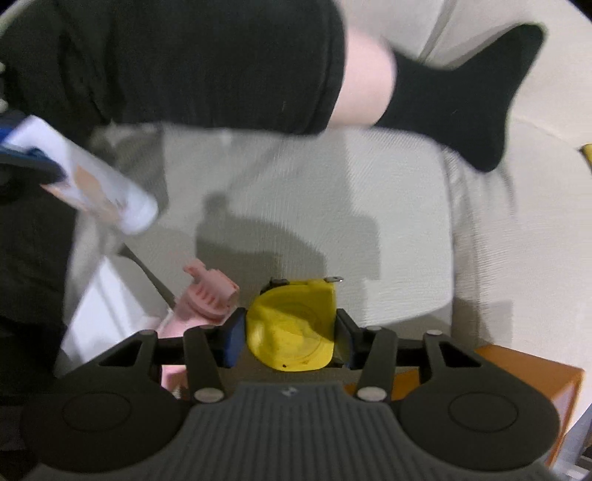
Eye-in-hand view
The range from the camera to the spot at pixel x=289, y=367 is 12 cm.
From the viewpoint of this photo, the spot at pixel x=57, y=286 is 17 cm away.
Looking through the camera, the spot at pixel x=498, y=93 is about 19 cm away.
The camera depth at the spot at pixel x=360, y=325 is 20 cm.
The spot at pixel x=224, y=345 appears at a camera distance of 9 cm.
The depth of the spot at pixel x=517, y=234 is 22 cm.
The camera is separated from the spot at pixel x=478, y=198 by 23 cm.
